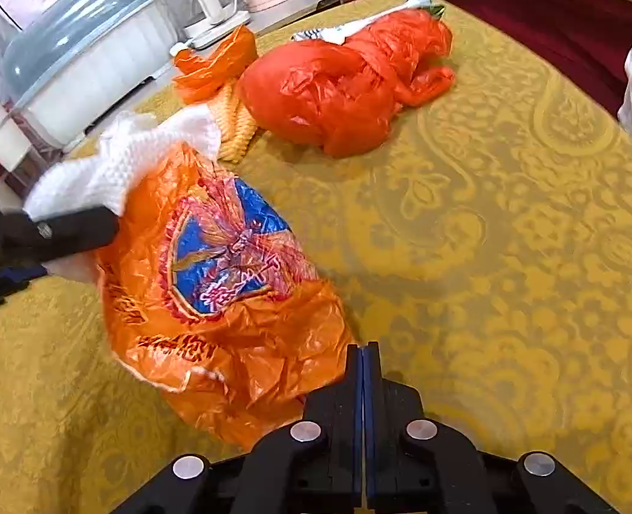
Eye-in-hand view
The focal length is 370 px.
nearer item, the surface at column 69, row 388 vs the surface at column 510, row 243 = The surface at column 510, row 243.
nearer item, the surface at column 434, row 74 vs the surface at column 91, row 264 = The surface at column 91, row 264.
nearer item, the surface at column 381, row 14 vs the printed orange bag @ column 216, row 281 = The printed orange bag @ column 216, row 281.
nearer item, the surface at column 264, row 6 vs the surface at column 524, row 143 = The surface at column 524, row 143.
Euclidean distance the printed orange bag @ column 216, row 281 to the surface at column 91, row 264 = 7 cm.
